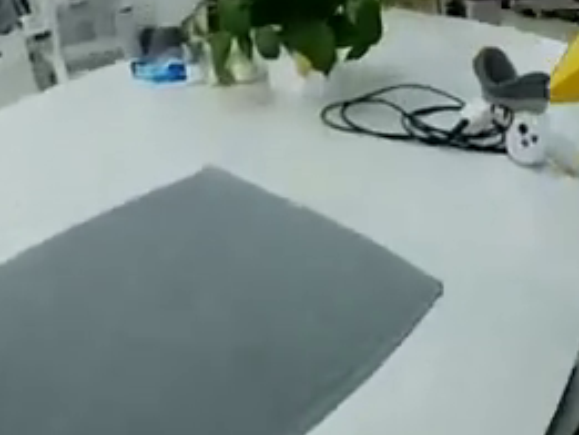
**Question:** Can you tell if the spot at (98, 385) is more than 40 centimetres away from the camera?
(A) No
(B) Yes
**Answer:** (A) No

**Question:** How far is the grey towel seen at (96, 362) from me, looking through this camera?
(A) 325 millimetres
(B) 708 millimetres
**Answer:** (A) 325 millimetres

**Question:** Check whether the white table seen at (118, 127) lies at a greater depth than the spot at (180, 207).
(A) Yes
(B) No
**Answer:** (A) Yes

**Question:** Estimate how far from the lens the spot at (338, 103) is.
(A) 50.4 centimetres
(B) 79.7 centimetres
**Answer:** (B) 79.7 centimetres

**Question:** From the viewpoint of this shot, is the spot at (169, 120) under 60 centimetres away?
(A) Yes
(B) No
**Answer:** (B) No

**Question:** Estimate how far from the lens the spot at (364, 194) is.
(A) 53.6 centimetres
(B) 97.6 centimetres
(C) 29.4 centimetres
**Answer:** (A) 53.6 centimetres

